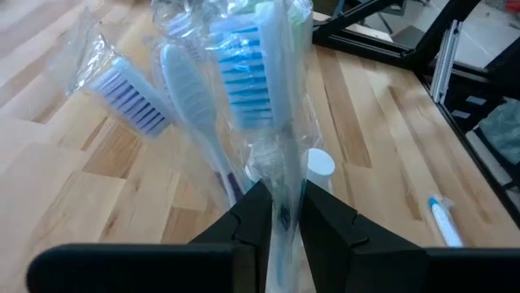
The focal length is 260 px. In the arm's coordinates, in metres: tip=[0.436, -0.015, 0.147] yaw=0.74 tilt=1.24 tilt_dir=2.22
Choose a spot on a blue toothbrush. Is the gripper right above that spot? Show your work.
Blue toothbrush: pixel (127, 92)
Spot straight below the gripper: (285, 194)
Offset right in the image ≈ -0.067 m
Offset up in the image ≈ 0.013 m
Image right, in the arm's axes = (cos(yaw), sin(yaw)) = (cos(0.74), sin(0.74)) = (0.738, 0.674)
Image up, in the arm's axes = (-sin(yaw), cos(yaw)) = (-0.674, 0.738)
Move = offset right * image right + offset up * image up = -0.067 * (0.738, 0.674) + 0.013 * (-0.674, 0.738) = (-0.058, -0.036) m
Goal = tip + move = (0.436, -0.015) + (-0.058, -0.036) = (0.378, -0.051) m
Distance to move = sqrt((-0.058)^2 + (-0.036)^2) = 0.068 m
Lined up (within 0.02 m)? 0.068 >= 0.02, so no
